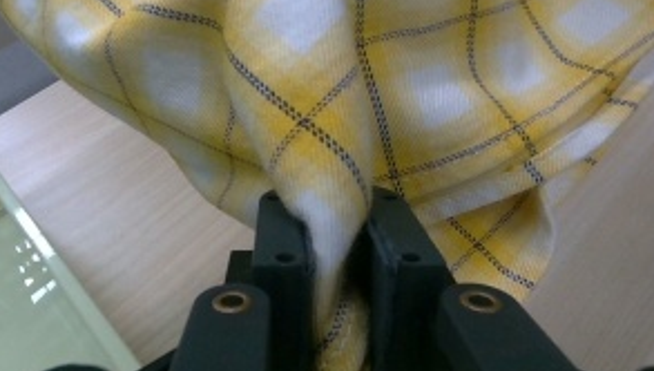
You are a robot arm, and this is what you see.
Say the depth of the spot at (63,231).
0.285 meters.
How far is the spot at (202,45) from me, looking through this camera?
0.093 meters.
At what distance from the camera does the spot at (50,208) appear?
0.301 meters.
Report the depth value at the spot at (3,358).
0.228 meters.
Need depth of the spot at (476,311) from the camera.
0.069 meters.
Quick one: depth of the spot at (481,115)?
0.112 meters.
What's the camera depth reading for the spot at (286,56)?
0.085 meters.
